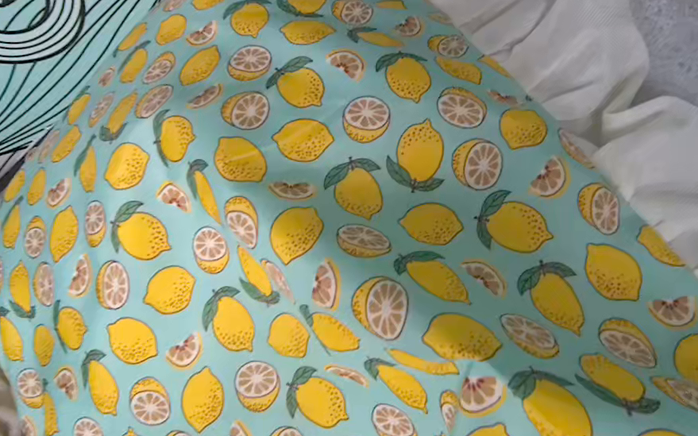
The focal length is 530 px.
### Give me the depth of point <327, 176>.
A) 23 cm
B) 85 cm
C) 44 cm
A)

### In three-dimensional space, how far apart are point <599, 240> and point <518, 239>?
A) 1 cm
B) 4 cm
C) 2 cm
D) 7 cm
B)

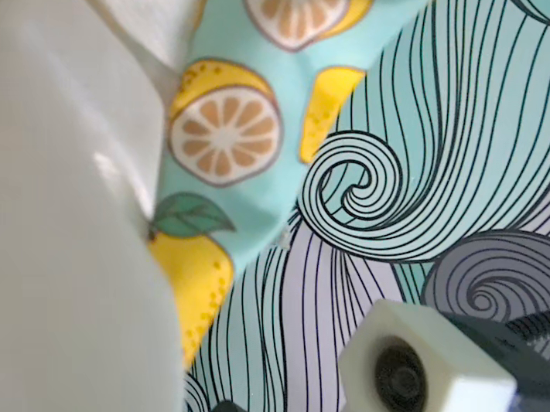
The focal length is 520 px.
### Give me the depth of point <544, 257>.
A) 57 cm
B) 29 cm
A)

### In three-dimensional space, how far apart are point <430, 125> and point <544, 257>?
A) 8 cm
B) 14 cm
B)

